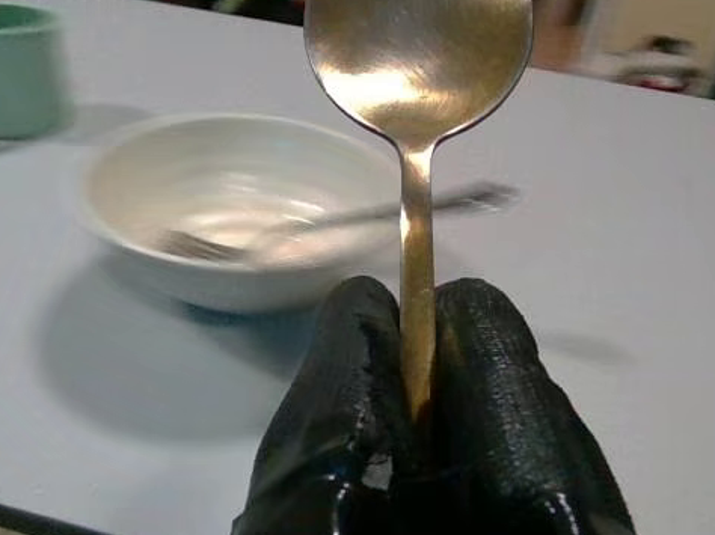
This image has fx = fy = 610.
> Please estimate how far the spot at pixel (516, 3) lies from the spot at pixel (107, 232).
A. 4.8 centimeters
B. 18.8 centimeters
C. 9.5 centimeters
B. 18.8 centimeters
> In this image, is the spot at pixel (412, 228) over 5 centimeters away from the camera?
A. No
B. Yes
B. Yes
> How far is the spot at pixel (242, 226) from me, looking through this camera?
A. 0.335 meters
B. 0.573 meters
A. 0.335 meters
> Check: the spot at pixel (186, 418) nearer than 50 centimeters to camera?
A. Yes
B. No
A. Yes
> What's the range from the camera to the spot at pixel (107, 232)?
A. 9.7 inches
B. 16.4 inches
A. 9.7 inches
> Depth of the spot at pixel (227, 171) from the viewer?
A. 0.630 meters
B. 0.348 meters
B. 0.348 meters
